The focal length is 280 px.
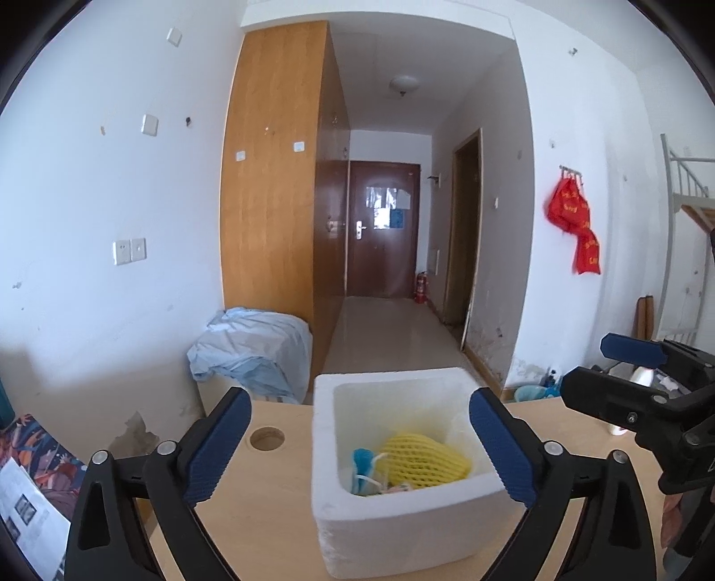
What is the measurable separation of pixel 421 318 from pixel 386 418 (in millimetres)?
3099

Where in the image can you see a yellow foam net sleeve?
(423, 461)

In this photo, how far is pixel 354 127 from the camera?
11.018 ft

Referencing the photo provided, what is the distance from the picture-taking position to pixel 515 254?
5.085 feet

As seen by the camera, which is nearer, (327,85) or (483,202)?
(327,85)

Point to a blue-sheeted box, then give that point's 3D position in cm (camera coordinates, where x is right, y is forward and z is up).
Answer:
(254, 353), at (-47.9, 118.6, -19.5)

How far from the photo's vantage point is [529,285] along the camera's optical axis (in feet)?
4.66

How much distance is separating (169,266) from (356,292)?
3.23m

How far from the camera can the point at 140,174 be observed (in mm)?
726

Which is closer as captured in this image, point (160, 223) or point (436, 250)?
point (160, 223)

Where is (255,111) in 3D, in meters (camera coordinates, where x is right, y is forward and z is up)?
(-0.618, 1.240, 1.194)

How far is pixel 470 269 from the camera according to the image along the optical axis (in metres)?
2.78

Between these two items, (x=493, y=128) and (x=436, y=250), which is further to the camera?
(x=436, y=250)

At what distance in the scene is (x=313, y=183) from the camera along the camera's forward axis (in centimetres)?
139.6

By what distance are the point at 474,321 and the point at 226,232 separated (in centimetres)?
201.7

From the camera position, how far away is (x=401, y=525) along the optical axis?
0.459 feet

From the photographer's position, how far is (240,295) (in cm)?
159.6

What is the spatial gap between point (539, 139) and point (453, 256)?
1.73 m

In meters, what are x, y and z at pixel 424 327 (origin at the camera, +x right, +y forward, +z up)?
(0.727, 3.016, -0.181)

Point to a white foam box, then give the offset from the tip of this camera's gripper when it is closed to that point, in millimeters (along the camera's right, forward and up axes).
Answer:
(393, 522), offset (22, 7, -101)

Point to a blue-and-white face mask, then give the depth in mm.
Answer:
(366, 470), 232 mm
